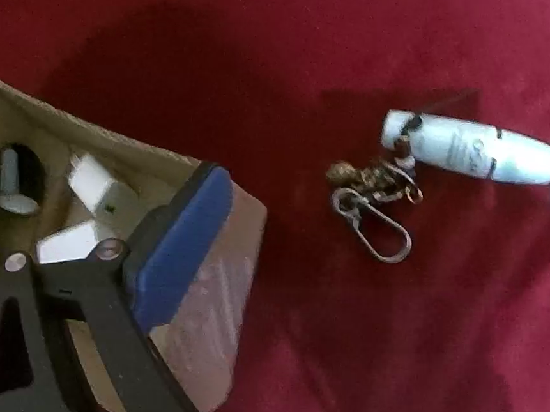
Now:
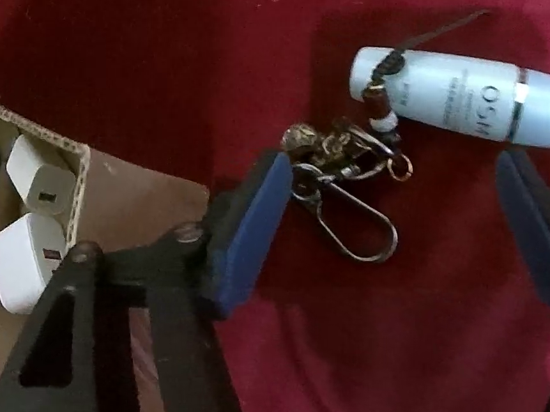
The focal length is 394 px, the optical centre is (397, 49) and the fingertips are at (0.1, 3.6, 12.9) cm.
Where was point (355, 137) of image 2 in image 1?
[385, 171]
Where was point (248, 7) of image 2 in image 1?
[289, 72]
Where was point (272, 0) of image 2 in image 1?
[309, 68]
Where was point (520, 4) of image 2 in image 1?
[500, 84]
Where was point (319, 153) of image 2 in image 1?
[357, 182]
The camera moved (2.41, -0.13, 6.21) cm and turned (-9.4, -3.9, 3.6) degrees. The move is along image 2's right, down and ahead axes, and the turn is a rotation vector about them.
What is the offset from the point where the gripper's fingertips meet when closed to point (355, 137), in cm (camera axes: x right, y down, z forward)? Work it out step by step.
Match in image 1: (385, 171)
Lens distortion: small
With the camera's turn undone = (385, 171) rotated by (9.4, 3.9, -3.6) degrees = (417, 103)
Parallax in x = 417 - 355 = 62 px
Pixels from centre = 417 - 397 = 20 px
Depth = (focal length · move right - pixels from centre · move ahead) / parallax = (394 · 2.41 - 20 · 6.21) / 62 = (949.54 - 124.2) / 62 = 825.34 / 62 = 13.3 cm
Right of the camera = (x - centre x) · depth / focal length = (355 - 397) · 13.3 / 394 = -1.4 cm
Down from the camera = (y - centre y) · depth / focal length = (137 - 49) · 13.3 / 394 = 3.0 cm
Offset = (right, down, depth) - fingertips = (-1.4, 3.0, 13.3) - (0.1, 3.6, 12.9) = (-1.5, -0.6, 0.4) cm
Between the fingers? maybe
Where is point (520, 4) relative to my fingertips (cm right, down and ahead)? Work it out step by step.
Match in image 1: (500, 84)
Lens distortion: small
With the camera's turn undone = (500, 84) rotated by (9.4, 3.9, -3.6) degrees = (529, 12)
Parallax in x = 529 - 520 = 9 px, too small to triangulate
Depth ≈ 16.1 cm
Right of the camera ≈ 5.2 cm
Down from the camera ≈ -1.9 cm
Offset = (right, down, depth) - fingertips = (5.2, -1.9, 16.1) - (0.1, 3.6, 12.9) = (5.1, -5.5, 3.2) cm
Between the fingers? no
